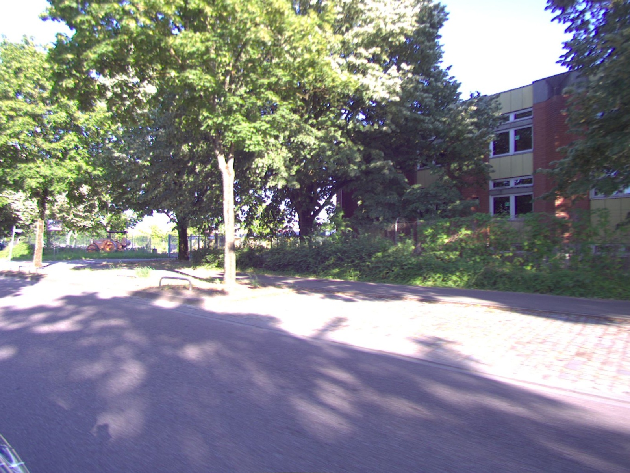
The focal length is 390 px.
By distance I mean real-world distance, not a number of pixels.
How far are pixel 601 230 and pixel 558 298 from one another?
9.77 ft

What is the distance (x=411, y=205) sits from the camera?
19.0m

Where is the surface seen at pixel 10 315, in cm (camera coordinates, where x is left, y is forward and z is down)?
(635, 789, 160)

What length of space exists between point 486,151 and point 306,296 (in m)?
11.9

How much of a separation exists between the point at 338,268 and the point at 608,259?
8329 mm

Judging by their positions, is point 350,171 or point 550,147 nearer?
point 350,171

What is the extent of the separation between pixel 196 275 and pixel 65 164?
920 centimetres

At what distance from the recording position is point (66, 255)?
3933cm

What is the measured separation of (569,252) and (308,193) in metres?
10.7

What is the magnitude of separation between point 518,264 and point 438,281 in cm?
229

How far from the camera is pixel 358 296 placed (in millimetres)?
10985

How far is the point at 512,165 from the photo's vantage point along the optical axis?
73.8ft

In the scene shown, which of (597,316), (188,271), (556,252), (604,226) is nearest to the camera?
(597,316)

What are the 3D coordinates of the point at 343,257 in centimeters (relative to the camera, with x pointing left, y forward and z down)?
(-113, 1571, 82)

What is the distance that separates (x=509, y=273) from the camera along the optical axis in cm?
1154

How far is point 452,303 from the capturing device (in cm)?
952

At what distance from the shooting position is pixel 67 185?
64.9ft

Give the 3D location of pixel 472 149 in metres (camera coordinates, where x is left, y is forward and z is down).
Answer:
(-6.86, 17.50, -3.66)

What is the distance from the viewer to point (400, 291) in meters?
11.3

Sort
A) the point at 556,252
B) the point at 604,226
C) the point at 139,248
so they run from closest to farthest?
the point at 604,226 → the point at 556,252 → the point at 139,248

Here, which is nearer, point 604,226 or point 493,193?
point 604,226

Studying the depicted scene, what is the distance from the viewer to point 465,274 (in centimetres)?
1220
